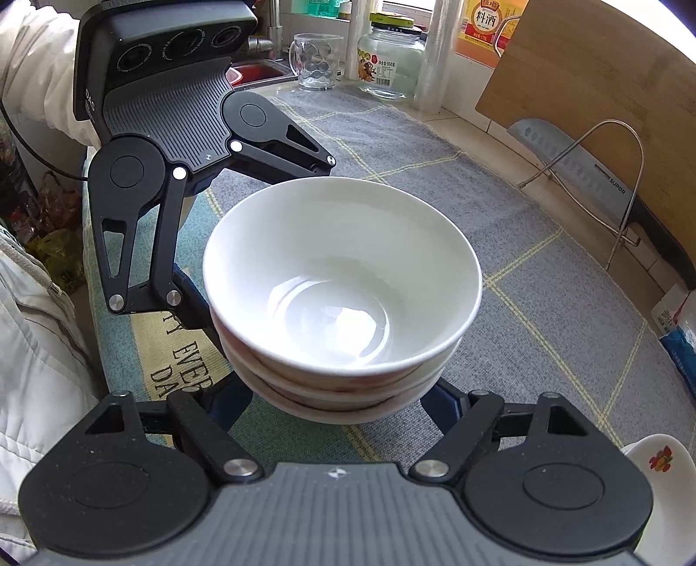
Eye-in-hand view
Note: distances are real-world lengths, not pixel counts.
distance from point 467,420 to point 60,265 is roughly 162.0 cm
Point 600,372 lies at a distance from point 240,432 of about 27.5 cm.
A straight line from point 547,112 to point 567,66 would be 7.4 cm long.
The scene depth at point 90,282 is 20.9 cm.
